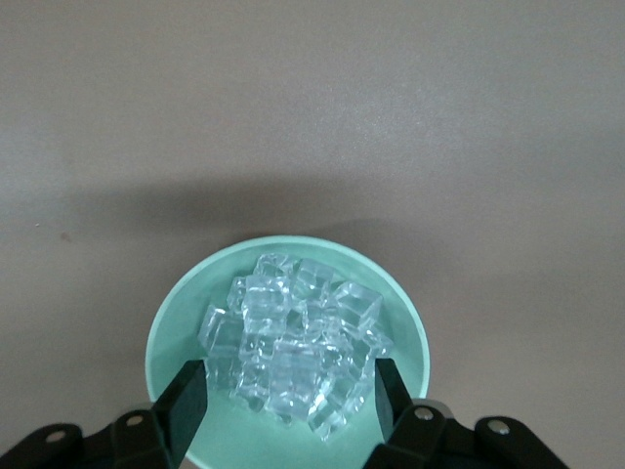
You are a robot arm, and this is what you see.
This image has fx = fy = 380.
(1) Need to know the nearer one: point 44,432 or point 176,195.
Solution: Point 44,432.
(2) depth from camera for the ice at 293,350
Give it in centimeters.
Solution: 20.7 centimetres.
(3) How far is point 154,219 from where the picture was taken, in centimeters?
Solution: 21.7 centimetres.
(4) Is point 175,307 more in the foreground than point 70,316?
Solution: Yep.
